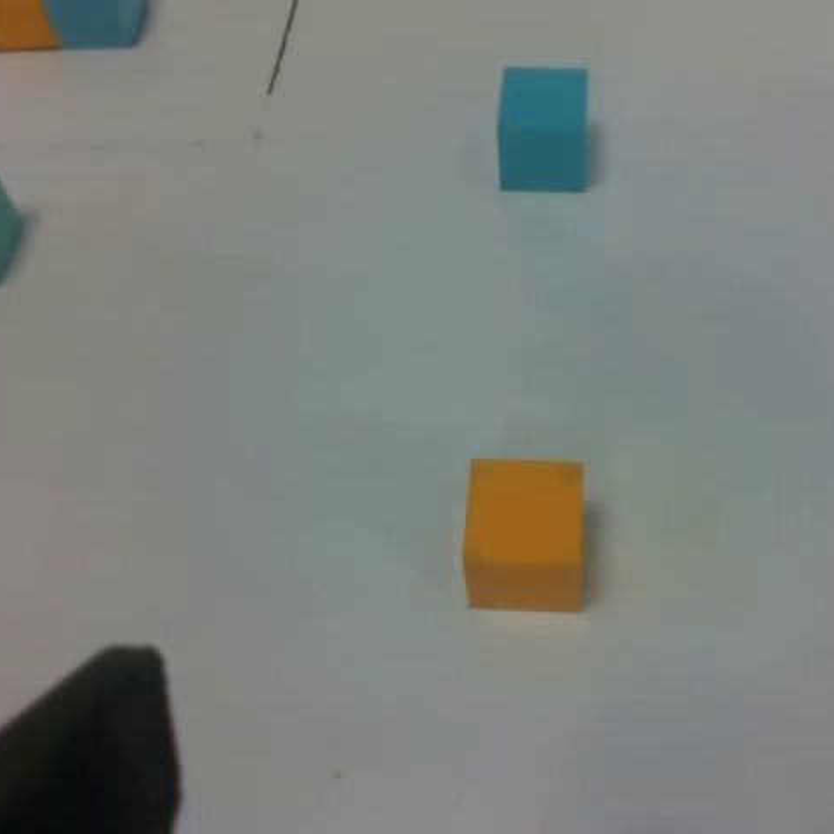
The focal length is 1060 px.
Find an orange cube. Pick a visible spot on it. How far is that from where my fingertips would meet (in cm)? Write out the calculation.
Where the fingertips would meet: pixel (519, 682), depth ≈ 12.0 cm
Orange cube: pixel (523, 534), depth ≈ 35.7 cm
Ahead = object depth - fingertip depth = 35.7 - 12.0 = 23.7 cm
Right of the fingertips ≈ 0.7 cm
Down from the fingertips ≈ 0.9 cm
Distance = √(ahead² + right² + down²) = √(23.7² + 0.7² + 0.9²) = 23.7 cm
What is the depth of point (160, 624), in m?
0.383
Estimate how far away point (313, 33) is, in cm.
58.8
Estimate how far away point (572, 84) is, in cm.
49.5
